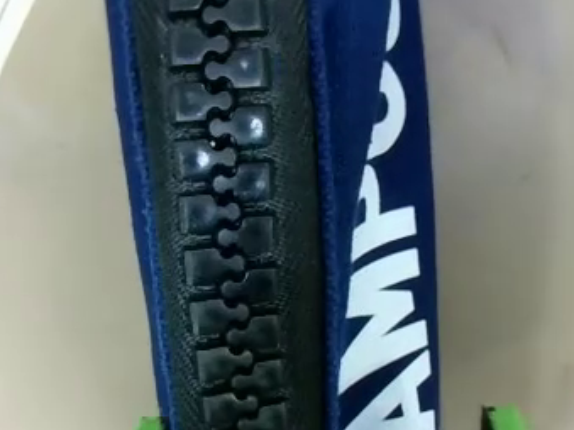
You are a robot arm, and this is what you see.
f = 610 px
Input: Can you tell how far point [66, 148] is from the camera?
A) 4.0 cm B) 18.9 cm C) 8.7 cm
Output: B
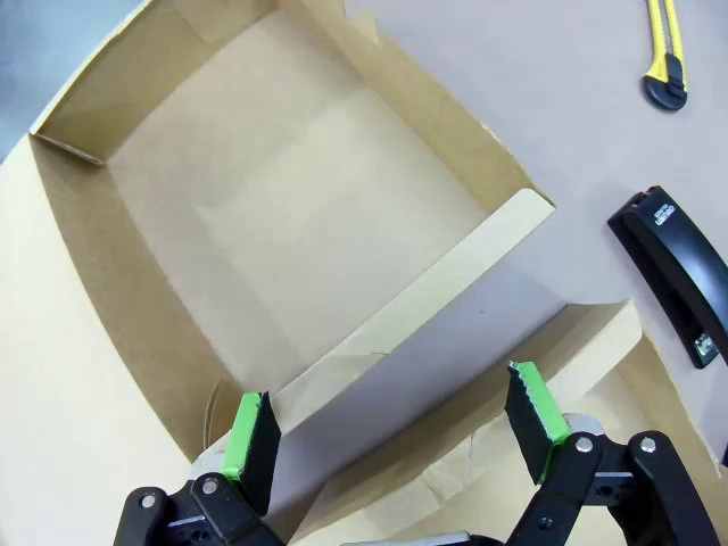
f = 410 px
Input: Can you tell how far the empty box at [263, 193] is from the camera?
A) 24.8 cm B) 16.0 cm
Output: A
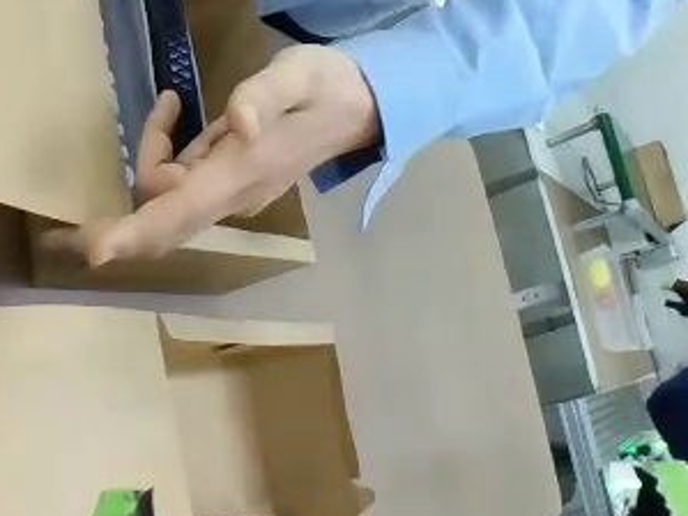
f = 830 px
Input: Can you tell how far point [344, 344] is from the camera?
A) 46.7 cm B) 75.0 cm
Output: B
